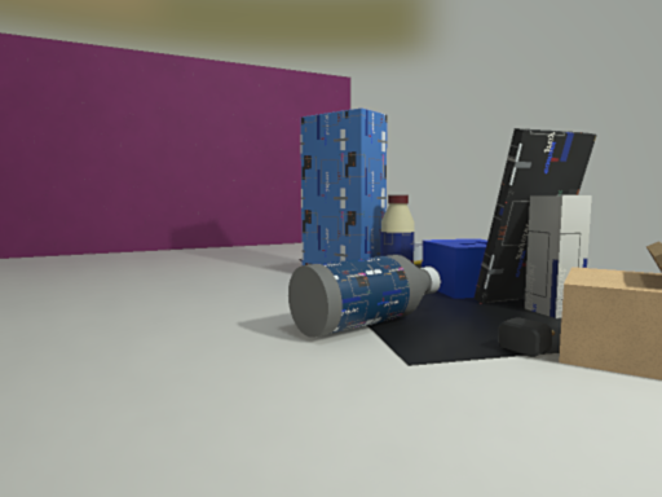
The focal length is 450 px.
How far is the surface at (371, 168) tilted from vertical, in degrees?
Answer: 0°.
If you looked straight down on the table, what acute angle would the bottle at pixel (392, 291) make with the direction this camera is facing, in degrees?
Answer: 53°.
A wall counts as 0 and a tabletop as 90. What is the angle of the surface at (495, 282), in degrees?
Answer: 16°.
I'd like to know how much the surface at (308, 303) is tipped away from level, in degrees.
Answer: 90°.
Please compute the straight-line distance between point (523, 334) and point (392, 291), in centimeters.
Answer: 12.2 cm.
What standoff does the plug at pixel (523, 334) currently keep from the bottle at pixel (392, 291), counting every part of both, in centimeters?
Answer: 9.3 cm.
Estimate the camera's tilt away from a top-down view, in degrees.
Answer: 83°.
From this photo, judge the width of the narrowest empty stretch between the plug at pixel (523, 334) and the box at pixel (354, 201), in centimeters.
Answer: 29.1 cm.
